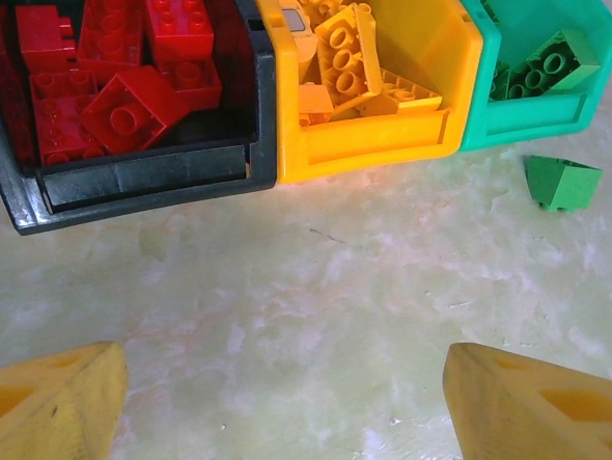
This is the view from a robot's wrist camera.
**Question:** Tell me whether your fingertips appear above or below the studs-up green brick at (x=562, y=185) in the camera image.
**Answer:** The fingertips appear below the studs-up green brick at (x=562, y=185) in the camera image.

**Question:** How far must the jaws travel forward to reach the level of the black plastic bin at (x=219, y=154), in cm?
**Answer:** Approx. 11.3 centimetres.

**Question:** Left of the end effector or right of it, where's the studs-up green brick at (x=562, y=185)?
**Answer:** Right, judging by the image.

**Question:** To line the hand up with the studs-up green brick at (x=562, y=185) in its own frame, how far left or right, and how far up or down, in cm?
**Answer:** It's 18.5 centimetres right and 4.5 centimetres down.

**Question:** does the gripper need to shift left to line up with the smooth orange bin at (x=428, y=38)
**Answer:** Nope.

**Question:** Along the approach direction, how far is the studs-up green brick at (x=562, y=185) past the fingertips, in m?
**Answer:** 0.180 metres forward.

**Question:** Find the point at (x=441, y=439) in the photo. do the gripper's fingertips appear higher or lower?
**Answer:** The gripper's fingertips are higher in the photo.

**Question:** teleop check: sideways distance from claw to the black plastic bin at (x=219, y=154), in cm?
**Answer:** I'd say 3.2 centimetres left.

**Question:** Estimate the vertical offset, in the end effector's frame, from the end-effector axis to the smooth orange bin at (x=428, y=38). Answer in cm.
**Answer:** Move 4.4 centimetres up.

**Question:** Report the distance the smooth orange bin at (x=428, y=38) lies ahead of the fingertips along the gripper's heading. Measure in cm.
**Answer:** 19.6 centimetres from the fingertips.

